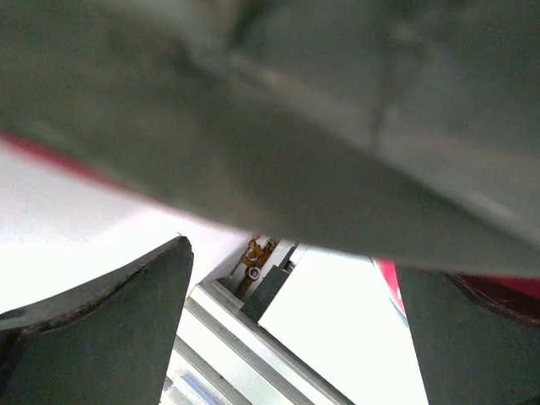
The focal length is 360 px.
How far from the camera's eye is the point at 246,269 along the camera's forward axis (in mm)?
317

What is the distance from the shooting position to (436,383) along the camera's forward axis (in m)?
0.100

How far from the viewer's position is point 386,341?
22.7 centimetres

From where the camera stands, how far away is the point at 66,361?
0.238 feet

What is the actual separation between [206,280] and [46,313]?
0.699 feet

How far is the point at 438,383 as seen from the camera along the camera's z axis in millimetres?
100

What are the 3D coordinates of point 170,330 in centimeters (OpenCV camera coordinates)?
(-3.4, 4.4, 12.8)

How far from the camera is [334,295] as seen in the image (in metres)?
0.241

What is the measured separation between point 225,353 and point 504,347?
0.223 m

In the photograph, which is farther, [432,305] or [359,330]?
[359,330]

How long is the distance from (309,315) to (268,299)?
3.4 centimetres

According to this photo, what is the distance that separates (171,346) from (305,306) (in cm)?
13.2

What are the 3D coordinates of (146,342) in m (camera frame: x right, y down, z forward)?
(-0.036, 0.041, 0.108)

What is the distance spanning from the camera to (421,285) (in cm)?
11.7

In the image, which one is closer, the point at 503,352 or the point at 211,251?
the point at 503,352

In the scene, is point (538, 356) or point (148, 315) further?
point (148, 315)

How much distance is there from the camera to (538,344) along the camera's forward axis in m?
0.059
